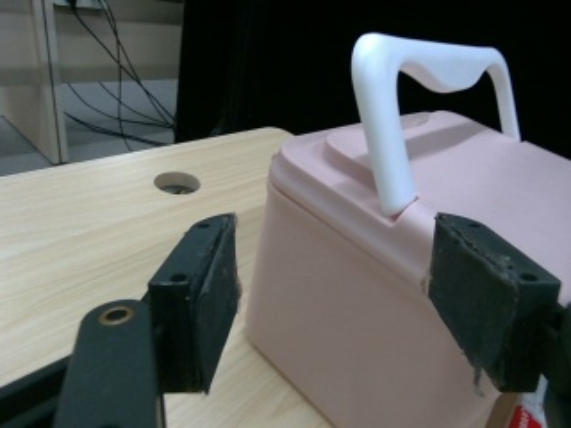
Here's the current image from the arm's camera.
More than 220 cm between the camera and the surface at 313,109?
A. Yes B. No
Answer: B
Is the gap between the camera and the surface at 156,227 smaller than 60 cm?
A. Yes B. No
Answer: A
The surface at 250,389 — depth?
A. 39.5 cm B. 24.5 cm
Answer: B
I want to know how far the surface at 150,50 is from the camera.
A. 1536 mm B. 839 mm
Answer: A
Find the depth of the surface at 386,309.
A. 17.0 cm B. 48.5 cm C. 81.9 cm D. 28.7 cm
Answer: A
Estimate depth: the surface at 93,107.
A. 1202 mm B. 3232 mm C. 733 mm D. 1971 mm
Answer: D
